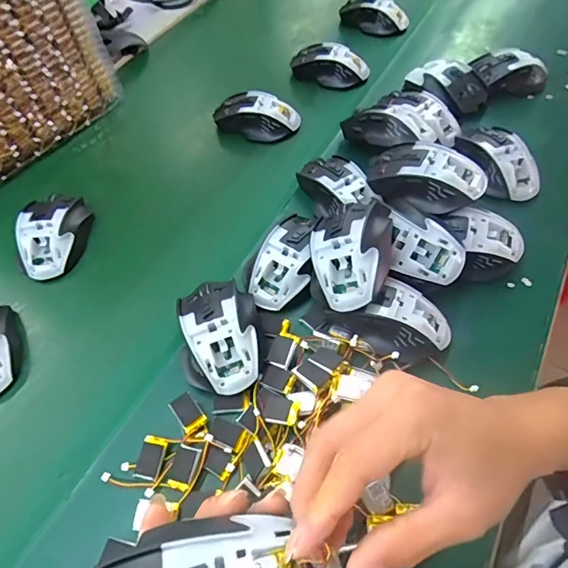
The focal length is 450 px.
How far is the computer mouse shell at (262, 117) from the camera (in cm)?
61.5
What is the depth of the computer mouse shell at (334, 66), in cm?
67.1
